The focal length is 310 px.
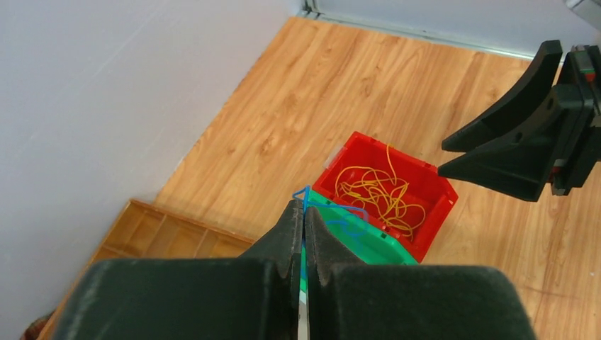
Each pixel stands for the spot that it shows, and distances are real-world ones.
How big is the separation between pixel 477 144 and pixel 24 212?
1.840 ft

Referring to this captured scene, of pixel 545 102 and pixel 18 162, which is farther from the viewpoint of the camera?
pixel 18 162

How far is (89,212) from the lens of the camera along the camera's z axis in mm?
487

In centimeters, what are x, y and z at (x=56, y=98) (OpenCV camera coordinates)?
(-32.6, -9.7, 39.5)

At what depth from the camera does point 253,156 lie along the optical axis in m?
0.596

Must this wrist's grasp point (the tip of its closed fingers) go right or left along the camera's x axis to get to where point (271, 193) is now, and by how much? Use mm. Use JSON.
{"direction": "left", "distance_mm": 62}

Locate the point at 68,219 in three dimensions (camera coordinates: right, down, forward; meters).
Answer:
(-0.363, 0.071, 0.462)

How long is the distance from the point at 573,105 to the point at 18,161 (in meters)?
0.564

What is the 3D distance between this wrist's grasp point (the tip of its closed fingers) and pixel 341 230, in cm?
33.9

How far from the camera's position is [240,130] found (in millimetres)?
632

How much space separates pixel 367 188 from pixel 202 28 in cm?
41.4

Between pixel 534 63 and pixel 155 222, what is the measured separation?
0.576m

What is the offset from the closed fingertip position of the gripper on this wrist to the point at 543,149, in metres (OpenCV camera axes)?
(0.174, -0.035, 0.071)

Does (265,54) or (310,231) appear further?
(265,54)

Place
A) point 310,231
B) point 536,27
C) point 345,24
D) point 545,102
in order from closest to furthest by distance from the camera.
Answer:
point 310,231, point 545,102, point 536,27, point 345,24

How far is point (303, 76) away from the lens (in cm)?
66.8

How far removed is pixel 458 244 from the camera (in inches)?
17.78

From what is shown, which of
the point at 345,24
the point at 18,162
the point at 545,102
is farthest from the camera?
the point at 345,24

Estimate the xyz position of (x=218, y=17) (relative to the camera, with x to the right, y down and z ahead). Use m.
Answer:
(-0.166, -0.297, 0.580)

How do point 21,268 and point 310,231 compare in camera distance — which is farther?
point 21,268

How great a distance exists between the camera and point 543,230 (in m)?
0.438

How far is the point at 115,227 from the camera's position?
1.713 feet

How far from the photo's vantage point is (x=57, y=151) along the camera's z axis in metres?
0.416

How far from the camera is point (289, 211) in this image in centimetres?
13.1

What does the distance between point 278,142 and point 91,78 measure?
0.311 meters

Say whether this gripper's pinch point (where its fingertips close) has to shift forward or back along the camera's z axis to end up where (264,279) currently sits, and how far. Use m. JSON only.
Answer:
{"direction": "back", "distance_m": 0.115}
